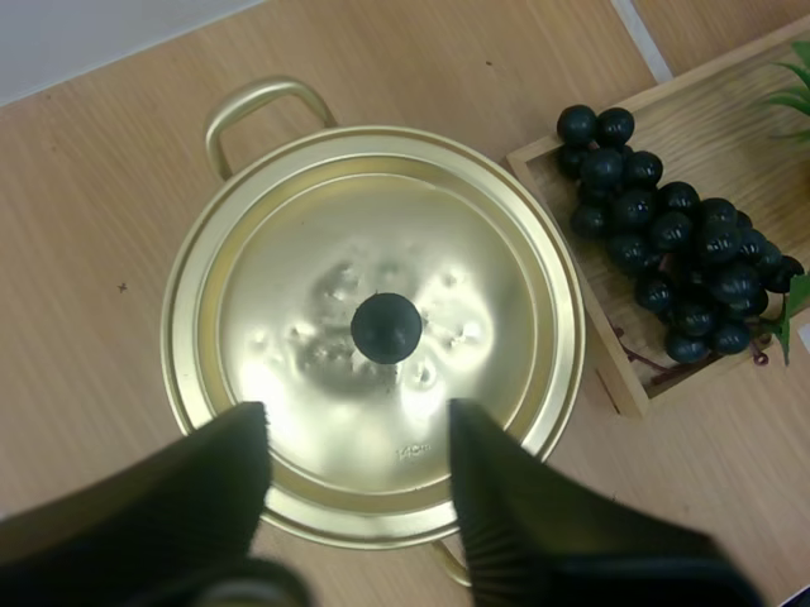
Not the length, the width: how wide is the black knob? About 2.4 centimeters, judging by the image.
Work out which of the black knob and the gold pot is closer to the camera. Looks like the black knob.
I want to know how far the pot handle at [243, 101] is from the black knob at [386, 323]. Roughly 10.0 centimeters.
